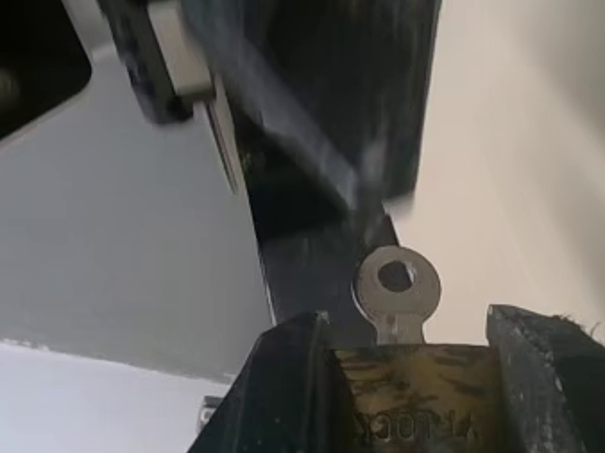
Input: How far into the scene is the brass padlock located at (423, 439), counting from the camera, in cm?
Output: around 8.9 cm
Input: I'd like the distance from the camera to the key located at (394, 289). (in cm)
Output: around 12.8 cm
Input: Which sits further from the lens, the spot at pixel (357, 452) or the spot at pixel (85, 382)?
Output: the spot at pixel (85, 382)
Input: How far do you reckon the brass padlock located at (423, 439) is from the key located at (394, 289), in cm?
Output: around 4.2 cm
Input: Given the spot at pixel (410, 384) and the spot at pixel (358, 287), return the one farther from the camera.
Output: the spot at pixel (358, 287)
Input: Compared with the spot at pixel (74, 94), is the spot at pixel (525, 443) farther from the camera?
Output: no
Input: Range to the spot at pixel (396, 366), in cm?
Output: around 9.4 cm
